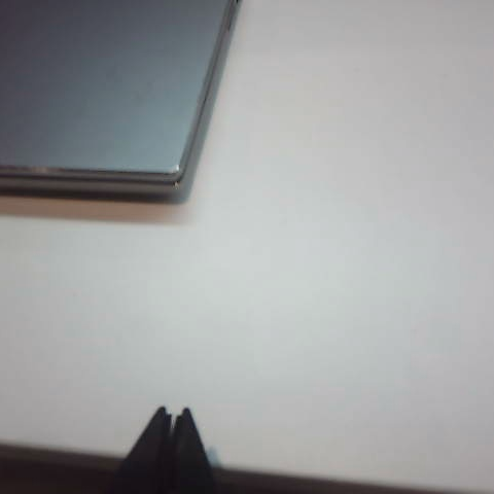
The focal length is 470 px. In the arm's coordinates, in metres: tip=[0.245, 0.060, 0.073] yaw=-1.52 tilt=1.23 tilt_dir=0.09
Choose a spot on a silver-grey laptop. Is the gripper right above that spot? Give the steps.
Silver-grey laptop: pixel (63, 97)
Spot straight below the gripper: (207, 489)
Offset right in the picture ≈ -0.075 m
Offset up in the picture ≈ 0.167 m
Picture right, in the arm's axes = (cos(yaw), sin(yaw)) = (cos(-1.52), sin(-1.52)) = (0.051, -0.999)
Picture up, in the arm's axes = (-sin(yaw), cos(yaw)) = (0.999, 0.051)
Move = offset right * picture right + offset up * picture up = -0.075 * (0.051, -0.999) + 0.167 * (0.999, 0.051) = (0.163, 0.083) m
Target = tip + move = (0.245, 0.060) + (0.163, 0.083) = (0.408, 0.143) m
Distance to move = sqrt(0.163^2 + 0.083^2) = 0.183 m
Lined up (within 0.02 m)? 0.183 >= 0.02, so no
